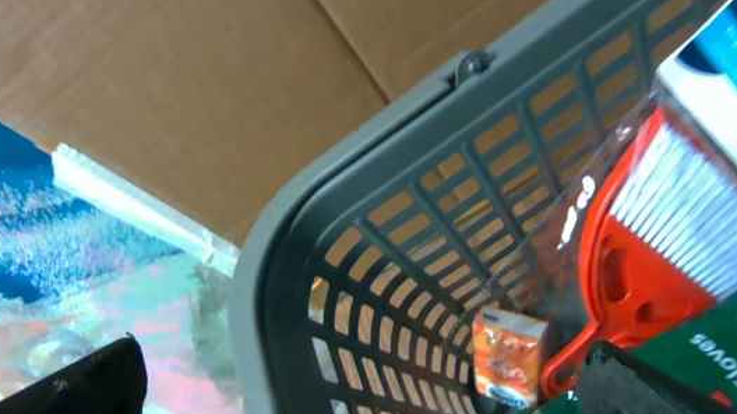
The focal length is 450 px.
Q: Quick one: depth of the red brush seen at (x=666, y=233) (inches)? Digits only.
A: 12.1
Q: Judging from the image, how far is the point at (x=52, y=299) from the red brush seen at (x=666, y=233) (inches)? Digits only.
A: 21.0
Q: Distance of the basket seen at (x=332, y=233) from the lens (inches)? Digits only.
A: 10.0
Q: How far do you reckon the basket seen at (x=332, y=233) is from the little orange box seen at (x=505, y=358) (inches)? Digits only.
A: 7.2
